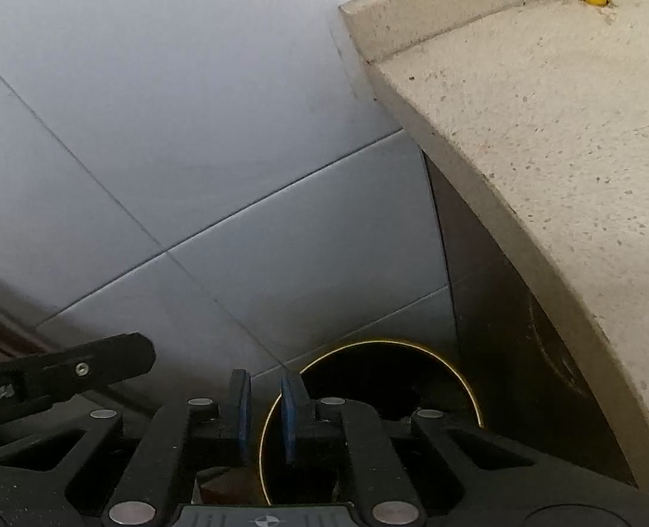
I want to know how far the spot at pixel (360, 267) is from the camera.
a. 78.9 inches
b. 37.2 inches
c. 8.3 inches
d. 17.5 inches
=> d. 17.5 inches
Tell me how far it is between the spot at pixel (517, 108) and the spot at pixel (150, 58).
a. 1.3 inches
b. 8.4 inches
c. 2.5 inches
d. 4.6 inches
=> b. 8.4 inches
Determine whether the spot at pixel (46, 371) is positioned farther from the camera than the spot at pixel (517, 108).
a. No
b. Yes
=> a. No
